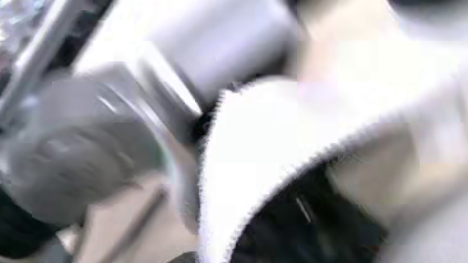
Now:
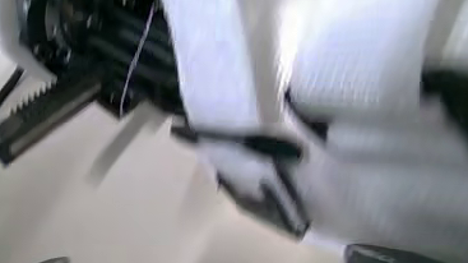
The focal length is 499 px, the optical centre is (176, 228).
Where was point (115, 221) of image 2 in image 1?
out of view
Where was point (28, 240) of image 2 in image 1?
out of view
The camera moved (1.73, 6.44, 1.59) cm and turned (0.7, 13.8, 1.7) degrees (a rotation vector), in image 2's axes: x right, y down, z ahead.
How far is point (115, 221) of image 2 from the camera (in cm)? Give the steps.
In image 1: out of view, so can't triangulate
Estimated depth ≈ 20.0 cm
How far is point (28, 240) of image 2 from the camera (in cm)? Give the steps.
In image 1: out of view, so can't triangulate
Estimated depth ≈ 23.3 cm
